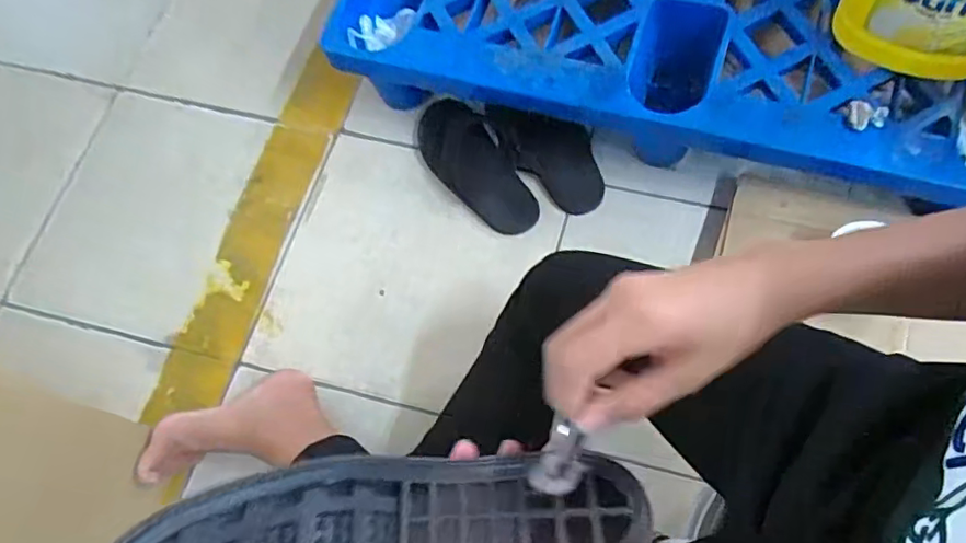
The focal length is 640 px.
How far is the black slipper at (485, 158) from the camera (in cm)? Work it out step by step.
Edge pixels: (431, 103), (516, 235)
Physical size parallel to the image plane: about 24.7 cm
Size in the image = sqrt((516 - 431)^2 + (235 - 103)^2) = 157 px
Depth = focal length * physical size / size in the image = 640 * 24.7 / 157 = 100.7 cm
